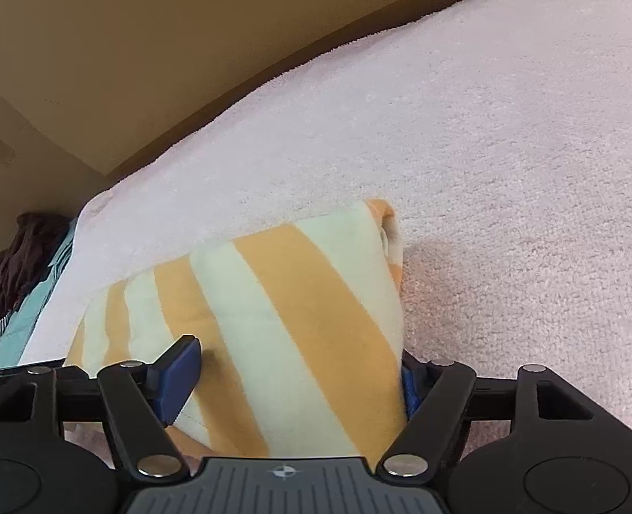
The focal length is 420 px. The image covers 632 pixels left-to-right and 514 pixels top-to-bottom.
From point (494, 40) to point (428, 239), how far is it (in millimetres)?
161

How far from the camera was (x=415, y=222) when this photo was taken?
0.197 m

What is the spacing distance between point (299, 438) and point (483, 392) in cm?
5.4

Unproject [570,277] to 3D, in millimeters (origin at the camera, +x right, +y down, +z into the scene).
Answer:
(93, 8, 134)

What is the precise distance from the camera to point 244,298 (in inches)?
5.97

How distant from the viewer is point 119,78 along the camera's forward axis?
431 millimetres

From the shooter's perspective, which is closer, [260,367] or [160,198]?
[260,367]

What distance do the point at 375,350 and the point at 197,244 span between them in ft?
0.758

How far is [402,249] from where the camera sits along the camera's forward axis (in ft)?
0.629

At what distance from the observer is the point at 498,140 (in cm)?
19.2

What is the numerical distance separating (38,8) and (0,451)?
1.665ft

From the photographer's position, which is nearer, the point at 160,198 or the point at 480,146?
the point at 480,146

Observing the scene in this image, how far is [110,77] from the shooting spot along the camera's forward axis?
0.431 metres

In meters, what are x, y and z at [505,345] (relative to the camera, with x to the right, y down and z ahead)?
(0.068, 0.031, 0.137)

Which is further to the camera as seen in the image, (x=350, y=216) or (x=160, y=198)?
(x=160, y=198)

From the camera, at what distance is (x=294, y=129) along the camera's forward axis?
32.9 cm

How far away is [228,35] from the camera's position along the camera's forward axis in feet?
1.254
